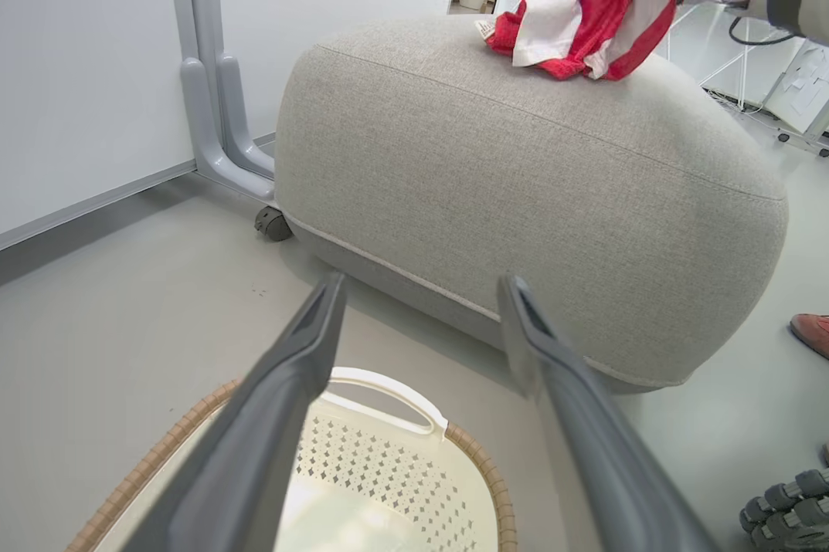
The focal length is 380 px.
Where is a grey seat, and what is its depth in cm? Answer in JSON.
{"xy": [535, 178], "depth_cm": 34.2}
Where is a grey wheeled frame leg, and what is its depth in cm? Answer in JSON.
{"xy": [236, 116], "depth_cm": 65.4}
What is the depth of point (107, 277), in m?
0.506
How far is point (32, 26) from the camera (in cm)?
37.2
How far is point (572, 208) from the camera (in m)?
0.338
